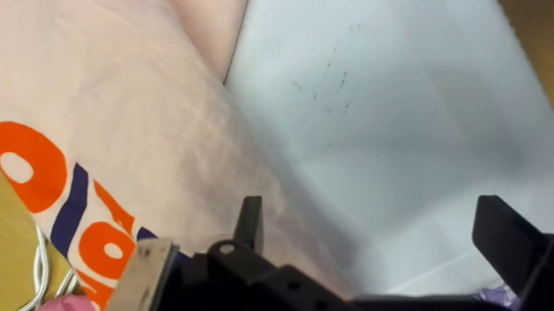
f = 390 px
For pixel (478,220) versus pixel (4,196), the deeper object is pixel (4,196).
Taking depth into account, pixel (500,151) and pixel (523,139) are 1.2 centimetres apart.
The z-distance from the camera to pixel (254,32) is 20.3 centimetres.
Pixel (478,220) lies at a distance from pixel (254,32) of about 13.8 centimetres.
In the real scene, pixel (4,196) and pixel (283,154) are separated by 35.4 centimetres, point to point.
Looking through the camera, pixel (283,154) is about 21.2 centimetres away.
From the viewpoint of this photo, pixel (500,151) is 19.1 centimetres away.
